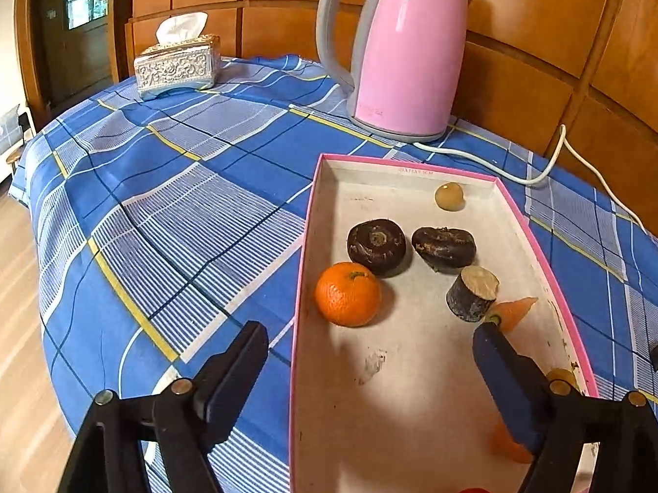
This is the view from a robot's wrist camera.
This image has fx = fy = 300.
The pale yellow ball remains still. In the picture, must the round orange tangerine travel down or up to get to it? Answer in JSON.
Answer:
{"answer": "up"}
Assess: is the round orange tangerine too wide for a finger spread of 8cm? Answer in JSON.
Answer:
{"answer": false}
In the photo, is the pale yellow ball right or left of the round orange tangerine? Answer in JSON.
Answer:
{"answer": "right"}
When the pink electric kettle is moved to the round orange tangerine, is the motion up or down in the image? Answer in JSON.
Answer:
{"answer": "down"}
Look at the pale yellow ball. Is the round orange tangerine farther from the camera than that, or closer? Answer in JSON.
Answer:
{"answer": "closer"}
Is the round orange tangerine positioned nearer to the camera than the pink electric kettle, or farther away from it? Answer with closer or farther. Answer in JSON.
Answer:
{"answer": "closer"}
